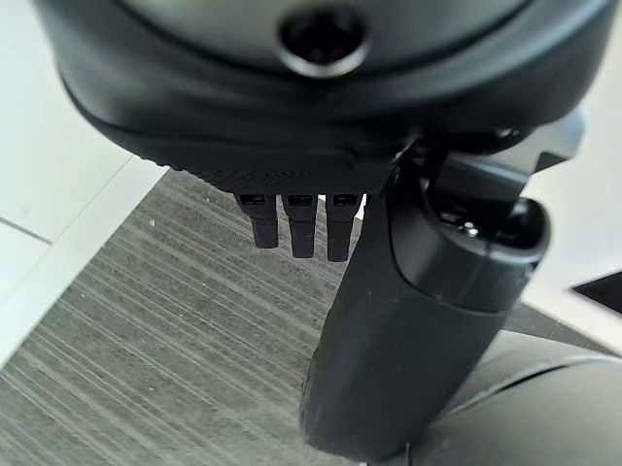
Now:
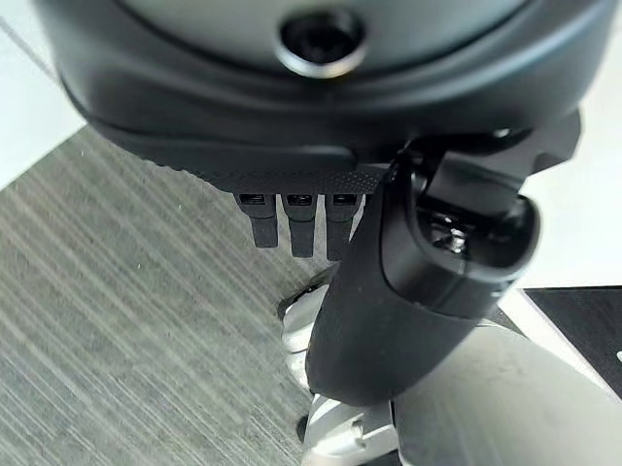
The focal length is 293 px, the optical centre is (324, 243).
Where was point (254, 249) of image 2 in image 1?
[262, 335]
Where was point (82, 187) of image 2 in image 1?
[85, 326]
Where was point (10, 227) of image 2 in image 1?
[25, 386]
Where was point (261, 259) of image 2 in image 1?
[273, 344]
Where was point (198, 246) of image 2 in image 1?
[205, 350]
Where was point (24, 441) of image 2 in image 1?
out of view
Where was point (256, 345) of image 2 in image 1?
[291, 446]
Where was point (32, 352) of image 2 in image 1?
out of view
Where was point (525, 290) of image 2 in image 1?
[570, 290]
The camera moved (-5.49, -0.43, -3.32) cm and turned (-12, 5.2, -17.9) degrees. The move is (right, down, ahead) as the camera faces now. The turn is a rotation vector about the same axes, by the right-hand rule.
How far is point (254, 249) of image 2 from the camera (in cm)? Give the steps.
Same point in image 1: (262, 335)
Lens distortion: small
Without the rotation = (262, 335) rotated by (12, -5.2, 17.9) degrees = (221, 246)
Shift in x = 221 - 254 = -33 px
Pixels from centre = 221 - 324 = -103 px
Depth = (focal length * move right - pixels from centre * move ahead) / shift = (293 * (-5.49) - (-103) * (-3.32)) / (-33) = (-1608.57 - 341.96) / (-33) = -1950.53 / (-33) = 59.1 cm
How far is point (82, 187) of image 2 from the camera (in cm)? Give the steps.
Same point in image 1: (85, 326)
Lens distortion: small
Without the rotation = (85, 326) rotated by (12, -5.2, 17.9) degrees = (35, 181)
Shift in x = 35 - 82 = -47 px
Pixels from centre = 35 - 324 = -289 px
Depth = (focal length * move right - pixels from centre * move ahead) / shift = (293 * (-5.49) - (-289) * (-3.32)) / (-47) = (-1608.57 - 959.48) / (-47) = -2568.05 / (-47) = 54.6 cm
